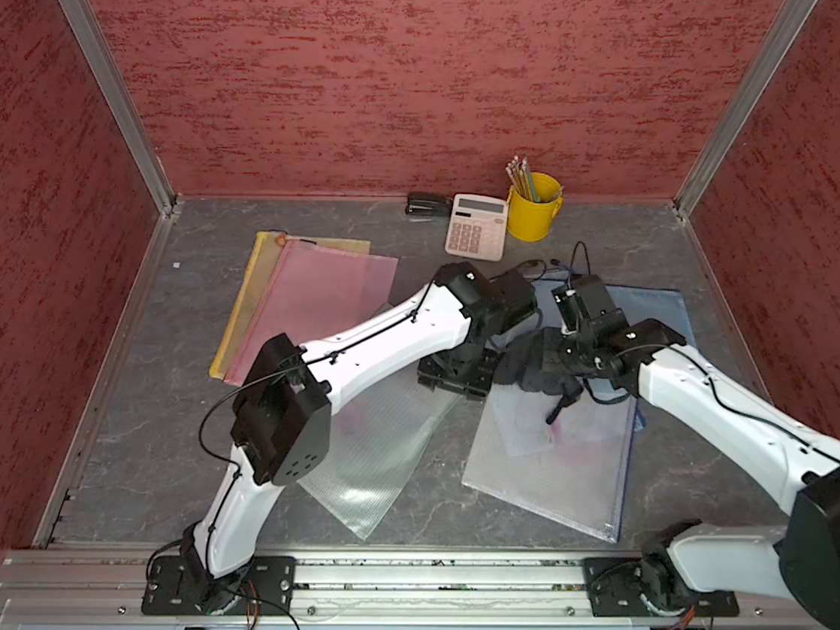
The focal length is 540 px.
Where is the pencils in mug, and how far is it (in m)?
(519, 172), 1.056 m
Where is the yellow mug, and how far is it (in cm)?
(530, 219), 112.3 cm
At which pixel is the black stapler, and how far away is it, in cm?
(420, 206), 120.4 cm
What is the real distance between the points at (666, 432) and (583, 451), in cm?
14.7
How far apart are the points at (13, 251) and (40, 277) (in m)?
0.07
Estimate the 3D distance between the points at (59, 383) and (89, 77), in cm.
53.7
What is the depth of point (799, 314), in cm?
92.4
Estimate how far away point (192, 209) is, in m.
1.21
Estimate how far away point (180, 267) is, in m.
1.11
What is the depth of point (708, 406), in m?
0.52
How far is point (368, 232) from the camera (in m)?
1.18
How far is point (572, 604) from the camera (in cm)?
74.4
